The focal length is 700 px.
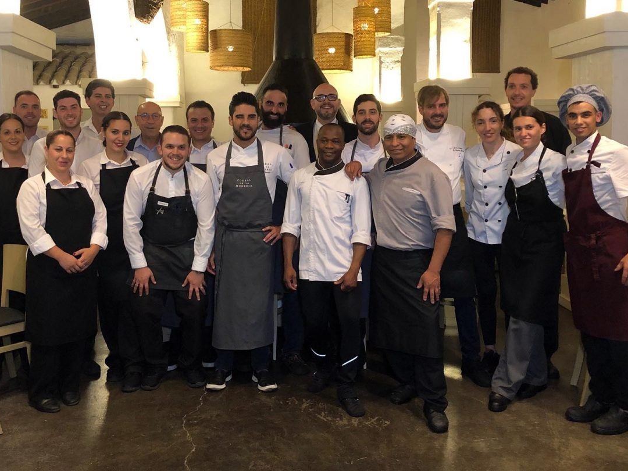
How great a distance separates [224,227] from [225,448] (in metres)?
1.16

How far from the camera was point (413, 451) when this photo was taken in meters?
3.03

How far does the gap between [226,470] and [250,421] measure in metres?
0.50

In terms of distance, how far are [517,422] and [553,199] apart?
107 cm

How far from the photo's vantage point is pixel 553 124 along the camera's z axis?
152 inches

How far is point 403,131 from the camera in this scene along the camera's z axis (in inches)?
127

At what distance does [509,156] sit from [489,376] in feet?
3.93

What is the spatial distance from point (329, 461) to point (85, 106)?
868 centimetres

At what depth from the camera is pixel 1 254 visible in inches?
147

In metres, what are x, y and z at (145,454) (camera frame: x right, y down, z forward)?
(-0.71, 0.93, 2.96)

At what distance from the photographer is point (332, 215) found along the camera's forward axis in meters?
3.39

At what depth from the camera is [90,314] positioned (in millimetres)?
3498

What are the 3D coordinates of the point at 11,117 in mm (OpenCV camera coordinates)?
(-1615, -633, 3720)

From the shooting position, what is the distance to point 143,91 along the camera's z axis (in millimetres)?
5580

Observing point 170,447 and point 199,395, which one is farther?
point 199,395

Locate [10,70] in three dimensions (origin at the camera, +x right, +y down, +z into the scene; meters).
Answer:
(-1.82, -0.98, 4.16)

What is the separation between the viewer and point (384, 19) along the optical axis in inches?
339

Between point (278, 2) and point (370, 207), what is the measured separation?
15.4 feet

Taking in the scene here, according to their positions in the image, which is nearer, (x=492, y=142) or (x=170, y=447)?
(x=170, y=447)

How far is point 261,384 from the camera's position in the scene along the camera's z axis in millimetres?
3730
